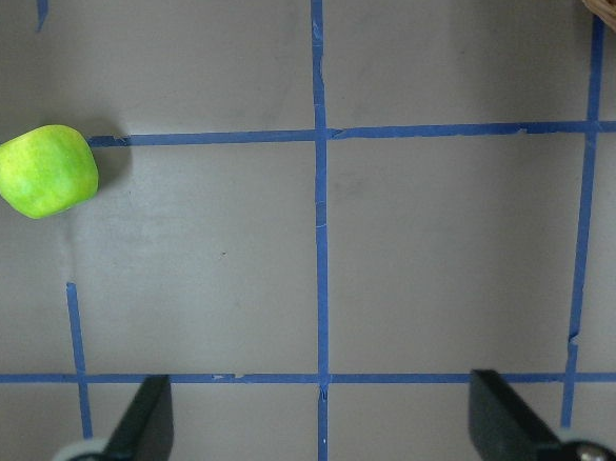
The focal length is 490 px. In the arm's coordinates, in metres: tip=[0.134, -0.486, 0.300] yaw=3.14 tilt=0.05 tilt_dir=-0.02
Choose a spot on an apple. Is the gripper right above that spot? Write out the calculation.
Apple: pixel (43, 172)
Going straight down, the gripper lands at: (312, 234)
Error right in the image ≈ -0.212 m
Error up in the image ≈ 0.066 m
Image right, in the arm's axes = (cos(yaw), sin(yaw)) = (cos(3.14), sin(3.14)) = (-1.000, 0.002)
Image up, in the arm's axes = (-sin(yaw), cos(yaw)) = (-0.002, -1.000)
Move = error right * image right + error up * image up = -0.212 * (-1.000, 0.002) + 0.066 * (-0.002, -1.000) = (0.212, -0.066) m
Target = tip + move = (0.134, -0.486) + (0.212, -0.066) = (0.346, -0.552) m
Length of the move = sqrt(0.212^2 + (-0.066)^2) = 0.222 m
Lined up (within 0.02 m)? 0.222 >= 0.02, so no
